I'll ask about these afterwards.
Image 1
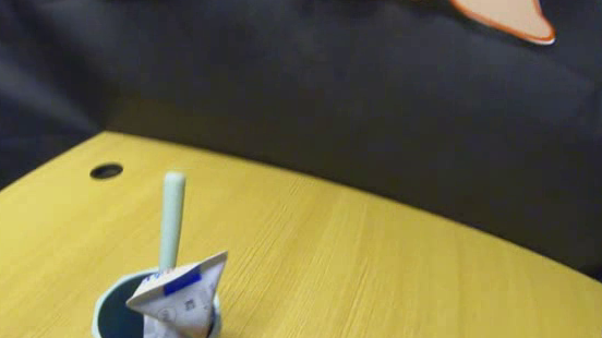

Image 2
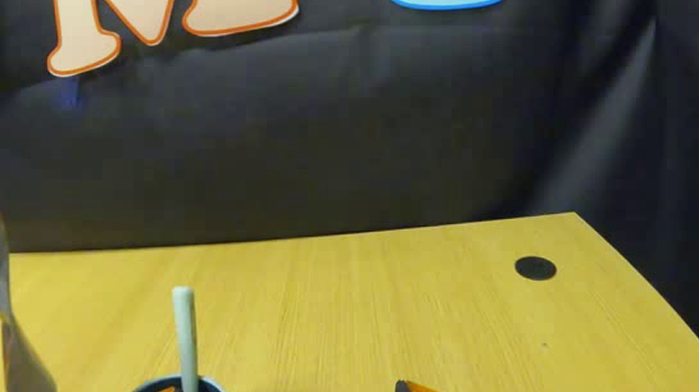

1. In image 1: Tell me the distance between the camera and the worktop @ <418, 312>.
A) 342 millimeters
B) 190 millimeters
A
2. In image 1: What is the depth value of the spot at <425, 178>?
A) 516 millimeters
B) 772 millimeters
A
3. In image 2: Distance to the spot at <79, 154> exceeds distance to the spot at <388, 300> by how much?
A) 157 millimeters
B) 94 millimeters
B
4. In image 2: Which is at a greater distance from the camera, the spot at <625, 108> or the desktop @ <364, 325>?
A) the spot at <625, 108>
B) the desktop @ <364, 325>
A
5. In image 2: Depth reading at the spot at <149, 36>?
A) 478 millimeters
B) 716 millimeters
A
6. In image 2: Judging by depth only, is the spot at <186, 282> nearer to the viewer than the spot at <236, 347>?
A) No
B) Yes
A
